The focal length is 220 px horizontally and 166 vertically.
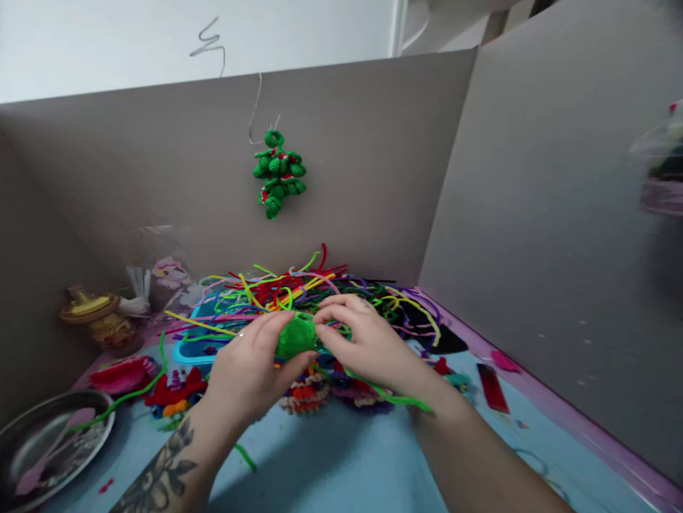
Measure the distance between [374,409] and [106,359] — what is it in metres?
0.521

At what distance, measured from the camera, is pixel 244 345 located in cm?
20.2

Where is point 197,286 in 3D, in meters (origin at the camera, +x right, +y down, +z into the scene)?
(-0.356, 0.101, 0.488)

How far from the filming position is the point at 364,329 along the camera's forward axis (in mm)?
232

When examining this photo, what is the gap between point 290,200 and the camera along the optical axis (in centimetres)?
51.5

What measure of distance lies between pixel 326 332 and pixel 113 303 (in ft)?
1.362

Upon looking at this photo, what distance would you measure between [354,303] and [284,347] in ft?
0.340

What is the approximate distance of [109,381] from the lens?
0.263 m

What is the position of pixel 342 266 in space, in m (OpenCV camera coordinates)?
(-0.001, 0.033, 0.548)

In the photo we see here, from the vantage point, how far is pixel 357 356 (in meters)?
0.213

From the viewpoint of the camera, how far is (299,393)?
1.060 ft

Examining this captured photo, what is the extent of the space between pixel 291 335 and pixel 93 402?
0.446m

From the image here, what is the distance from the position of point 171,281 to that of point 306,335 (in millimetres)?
407

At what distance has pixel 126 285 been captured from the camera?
1.371 feet

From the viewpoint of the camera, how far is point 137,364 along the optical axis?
296 mm

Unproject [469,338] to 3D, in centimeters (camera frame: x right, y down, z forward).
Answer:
(23.9, 21.4, 52.7)

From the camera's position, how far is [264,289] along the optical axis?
44.8 cm

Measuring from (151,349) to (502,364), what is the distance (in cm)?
67.1
